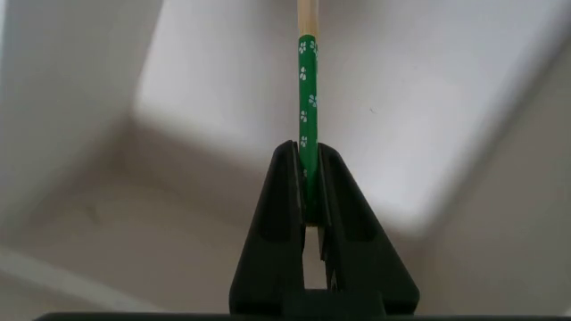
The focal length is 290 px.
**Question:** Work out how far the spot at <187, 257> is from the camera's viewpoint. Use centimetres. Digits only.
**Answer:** 23.8

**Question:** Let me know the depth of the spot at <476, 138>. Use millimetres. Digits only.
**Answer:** 266

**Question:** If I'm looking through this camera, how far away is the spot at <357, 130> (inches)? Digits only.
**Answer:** 10.7

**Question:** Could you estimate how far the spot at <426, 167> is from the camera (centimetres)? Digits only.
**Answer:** 28.0

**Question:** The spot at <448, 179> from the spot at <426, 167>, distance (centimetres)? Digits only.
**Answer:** 2.3

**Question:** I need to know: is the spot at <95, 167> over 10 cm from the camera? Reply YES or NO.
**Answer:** YES

